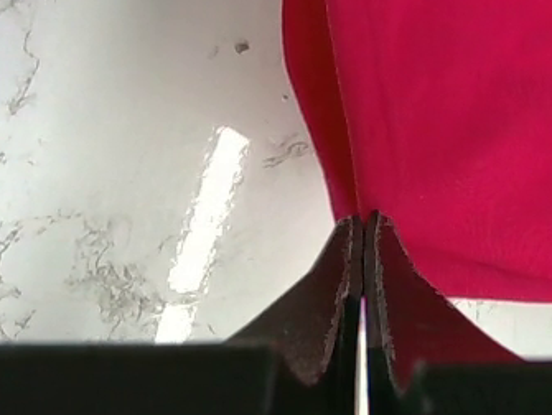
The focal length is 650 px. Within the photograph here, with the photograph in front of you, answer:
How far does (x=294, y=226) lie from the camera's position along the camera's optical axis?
0.943ft

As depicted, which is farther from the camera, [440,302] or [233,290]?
[233,290]

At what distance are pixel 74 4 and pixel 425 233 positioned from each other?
0.568 ft

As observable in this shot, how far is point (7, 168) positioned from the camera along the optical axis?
0.243 meters

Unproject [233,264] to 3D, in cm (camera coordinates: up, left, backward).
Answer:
(-2.4, 1.7, -28.4)

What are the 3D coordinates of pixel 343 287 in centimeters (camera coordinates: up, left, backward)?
(-1.2, -1.1, -10.1)

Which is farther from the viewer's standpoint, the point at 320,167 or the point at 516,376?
the point at 320,167

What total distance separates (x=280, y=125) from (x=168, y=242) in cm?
6.6

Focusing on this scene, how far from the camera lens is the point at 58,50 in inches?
9.25

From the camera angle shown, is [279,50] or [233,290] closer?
[279,50]

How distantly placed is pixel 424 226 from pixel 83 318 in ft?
0.487

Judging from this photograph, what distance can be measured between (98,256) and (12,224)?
33 millimetres

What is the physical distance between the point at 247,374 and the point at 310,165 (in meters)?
0.245

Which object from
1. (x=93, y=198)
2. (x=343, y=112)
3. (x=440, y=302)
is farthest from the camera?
(x=343, y=112)

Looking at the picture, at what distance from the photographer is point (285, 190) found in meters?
0.280

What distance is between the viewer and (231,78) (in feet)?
0.844

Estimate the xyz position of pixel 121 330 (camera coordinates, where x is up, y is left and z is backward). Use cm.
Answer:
(-4.9, 6.2, -27.8)

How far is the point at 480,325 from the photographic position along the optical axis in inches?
13.55

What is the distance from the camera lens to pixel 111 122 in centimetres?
24.9

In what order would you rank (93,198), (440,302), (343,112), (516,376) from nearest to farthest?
(516,376) → (440,302) → (93,198) → (343,112)

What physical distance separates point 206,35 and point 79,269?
4.04 inches

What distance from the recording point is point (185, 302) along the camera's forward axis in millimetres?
283

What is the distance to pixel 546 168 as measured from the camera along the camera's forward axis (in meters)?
0.314
